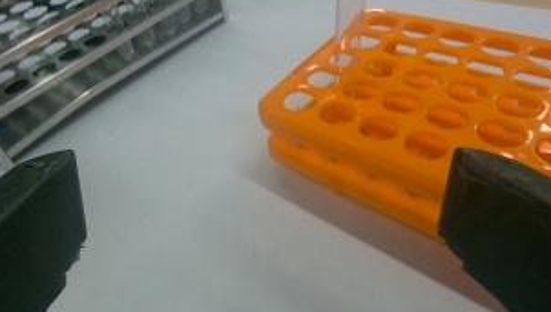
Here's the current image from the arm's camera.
As for the metal rack seen at x=75, y=41 and the spot at x=170, y=42, the farther away is the spot at x=170, y=42.
Comparing the spot at x=214, y=289 with the spot at x=296, y=177, the nearer to the camera is the spot at x=214, y=289.
Measured point to point, the metal rack seen at x=75, y=41 and the spot at x=506, y=263 are 31.8 cm apart.
When the spot at x=506, y=263 and the spot at x=300, y=300 are compared by camera distance, the farther is the spot at x=300, y=300.
The camera is separated from the spot at x=84, y=309 by 19.0 cm.
Along the camera's viewing axis, the spot at x=393, y=13 is 26.7 cm out.
